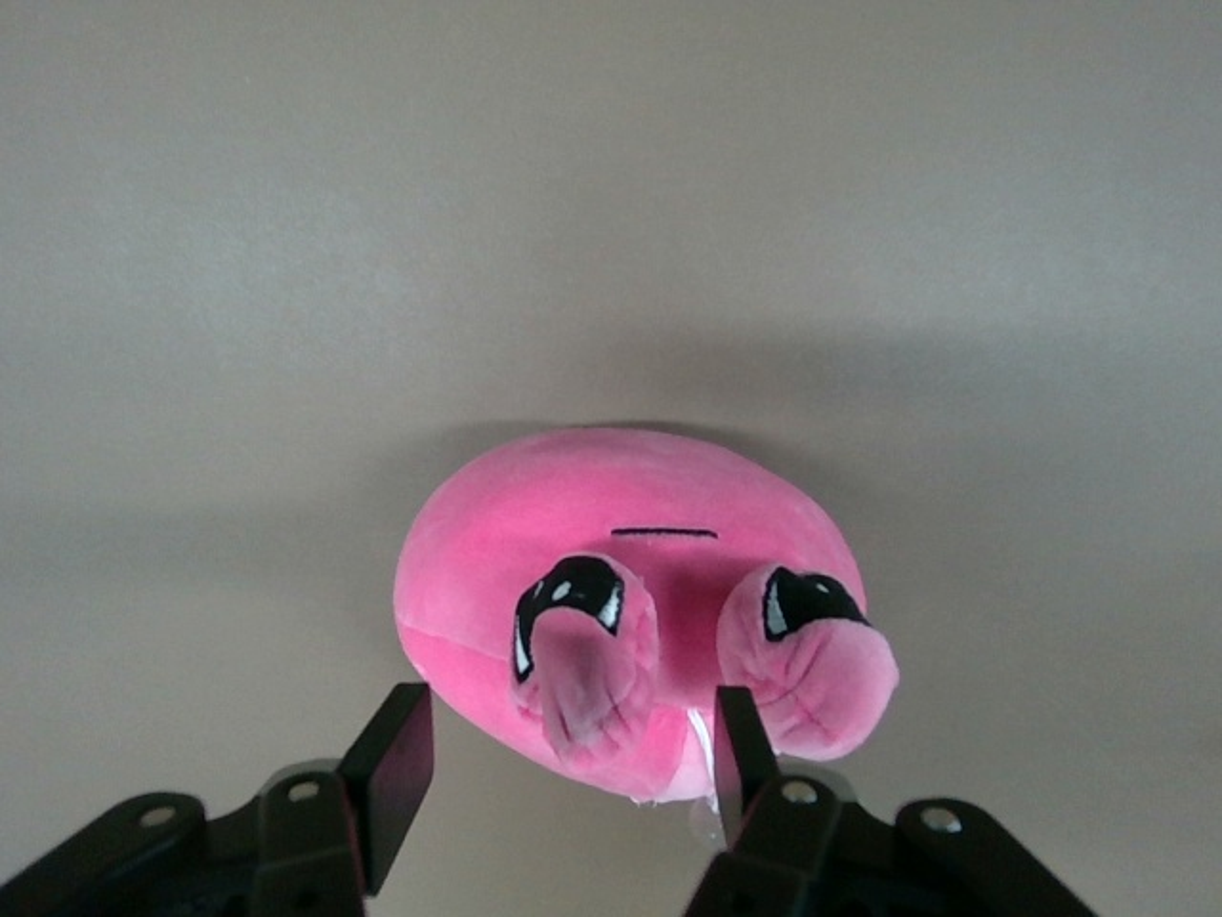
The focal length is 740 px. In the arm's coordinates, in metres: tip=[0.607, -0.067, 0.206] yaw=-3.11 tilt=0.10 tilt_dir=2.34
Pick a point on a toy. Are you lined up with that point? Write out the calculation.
Toy: pixel (611, 575)
Spot straight below the gripper: (569, 694)
Gap right in the image ≈ 0.013 m
Gap up in the image ≈ 0.024 m
Image right, in the arm's axes = (cos(yaw), sin(yaw)) = (cos(-3.11), sin(-3.11)) = (-1.000, -0.032)
Image up, in the arm's axes = (-sin(yaw), cos(yaw)) = (0.032, -1.000)
Move = gap right × image right + gap up × image up = 0.013 × (-1.000, -0.032) + 0.024 × (0.032, -1.000) = (-0.012, -0.024) m
Goal = tip + move = (0.607, -0.067) + (-0.012, -0.024) = (0.595, -0.091) m
Length of the move = √((-0.012)² + (-0.024)²) = 0.027 m
Lined up (within 0.02 m)? 0.027 ≥ 0.02, so no
